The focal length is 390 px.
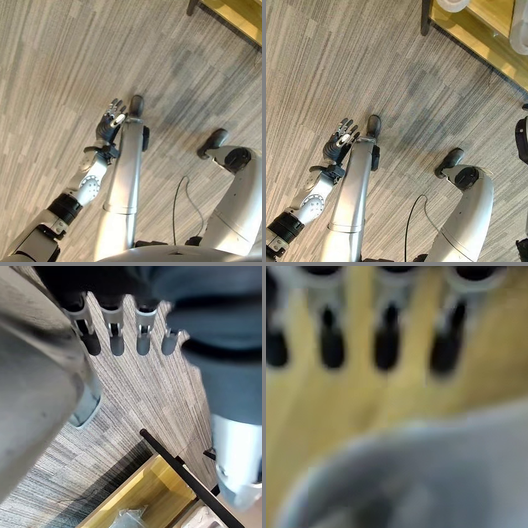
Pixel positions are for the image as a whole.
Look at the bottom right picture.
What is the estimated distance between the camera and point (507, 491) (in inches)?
7.27

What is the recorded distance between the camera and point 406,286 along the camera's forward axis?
130 mm

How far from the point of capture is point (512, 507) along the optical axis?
185 millimetres

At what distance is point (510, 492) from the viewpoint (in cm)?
18.4
